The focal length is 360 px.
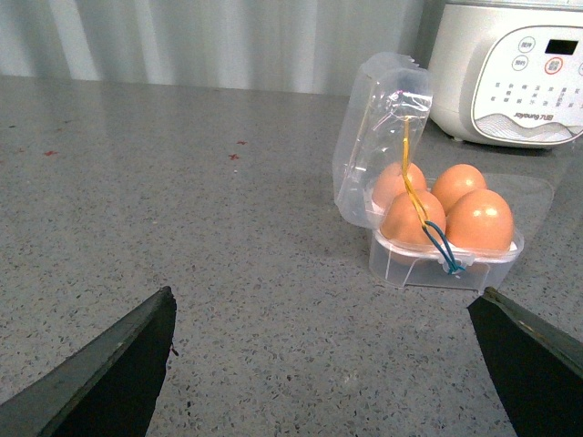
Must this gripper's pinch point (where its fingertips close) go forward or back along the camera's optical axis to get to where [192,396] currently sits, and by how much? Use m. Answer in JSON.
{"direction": "forward", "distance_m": 0.073}

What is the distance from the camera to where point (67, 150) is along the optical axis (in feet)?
1.372

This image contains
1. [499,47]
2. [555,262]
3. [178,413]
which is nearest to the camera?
[178,413]

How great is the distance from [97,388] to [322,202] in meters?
0.289

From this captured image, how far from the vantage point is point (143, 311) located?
0.284 feet

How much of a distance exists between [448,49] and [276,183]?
0.312 metres

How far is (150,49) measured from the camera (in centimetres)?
68.5

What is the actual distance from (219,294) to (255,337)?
0.042m

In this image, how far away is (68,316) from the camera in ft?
0.697

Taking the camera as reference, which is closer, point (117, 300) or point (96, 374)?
point (96, 374)

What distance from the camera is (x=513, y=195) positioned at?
0.383 meters

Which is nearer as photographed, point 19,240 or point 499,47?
point 19,240

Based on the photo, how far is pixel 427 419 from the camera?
170mm

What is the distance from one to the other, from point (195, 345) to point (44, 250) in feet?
0.492

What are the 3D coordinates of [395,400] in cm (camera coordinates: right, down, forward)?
(5.2, 8.7, 17.8)

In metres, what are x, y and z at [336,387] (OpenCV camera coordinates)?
(0.023, 0.082, 0.182)

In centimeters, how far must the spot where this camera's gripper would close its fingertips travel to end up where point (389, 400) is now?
10.8

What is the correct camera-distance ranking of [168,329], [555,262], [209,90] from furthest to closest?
[209,90], [555,262], [168,329]

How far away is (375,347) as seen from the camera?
20.5cm

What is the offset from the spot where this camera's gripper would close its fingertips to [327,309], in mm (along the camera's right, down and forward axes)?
(14, 32, 126)

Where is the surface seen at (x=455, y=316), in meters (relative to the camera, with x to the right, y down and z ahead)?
(0.104, 0.058, 0.228)

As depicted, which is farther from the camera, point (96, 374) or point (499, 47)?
point (499, 47)

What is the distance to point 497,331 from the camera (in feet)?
0.293

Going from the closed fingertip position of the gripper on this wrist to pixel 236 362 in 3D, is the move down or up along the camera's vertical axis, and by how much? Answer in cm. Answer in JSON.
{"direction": "down", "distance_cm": 5.2}

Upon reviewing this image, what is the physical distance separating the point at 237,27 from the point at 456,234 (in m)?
0.601

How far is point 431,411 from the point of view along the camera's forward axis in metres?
0.173

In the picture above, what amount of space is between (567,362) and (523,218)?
12.59 inches
